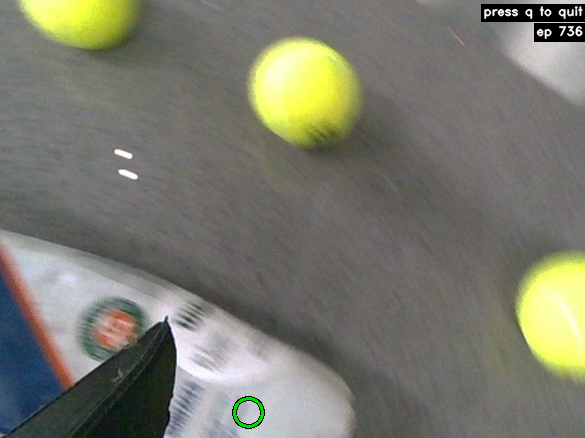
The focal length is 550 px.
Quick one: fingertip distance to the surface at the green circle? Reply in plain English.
The fingertips are 6.0in from the surface at the green circle.
